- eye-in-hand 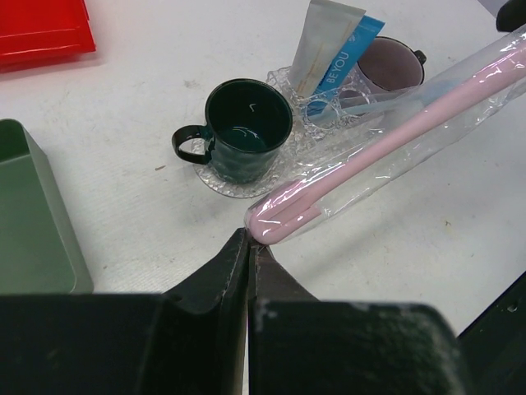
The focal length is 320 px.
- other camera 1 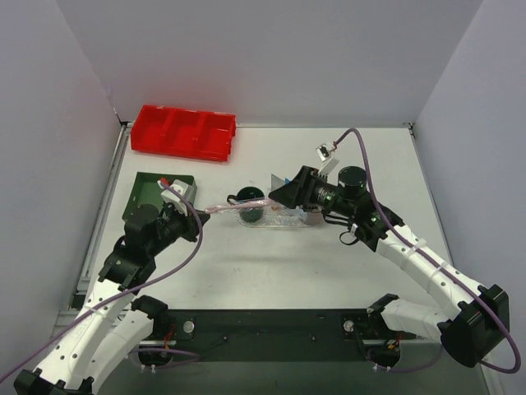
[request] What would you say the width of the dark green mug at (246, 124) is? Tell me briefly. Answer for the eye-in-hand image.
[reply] Around 83 millimeters, I'd say.
